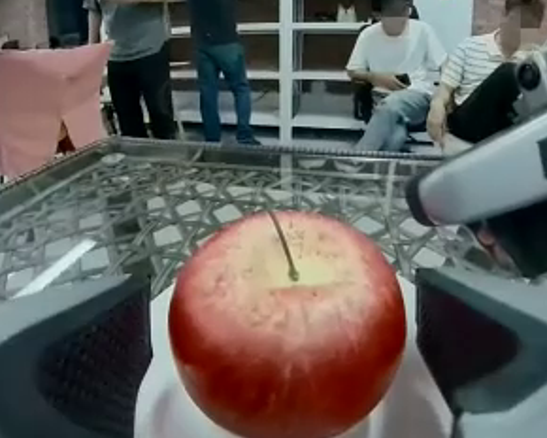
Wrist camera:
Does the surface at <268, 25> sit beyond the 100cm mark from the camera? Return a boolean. True
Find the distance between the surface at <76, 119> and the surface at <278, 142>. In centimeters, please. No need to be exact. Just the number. 170
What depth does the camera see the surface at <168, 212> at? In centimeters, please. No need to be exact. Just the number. 27
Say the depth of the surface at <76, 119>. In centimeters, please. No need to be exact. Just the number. 114
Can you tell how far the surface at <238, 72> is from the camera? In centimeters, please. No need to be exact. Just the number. 188
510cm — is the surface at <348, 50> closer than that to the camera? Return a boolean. True
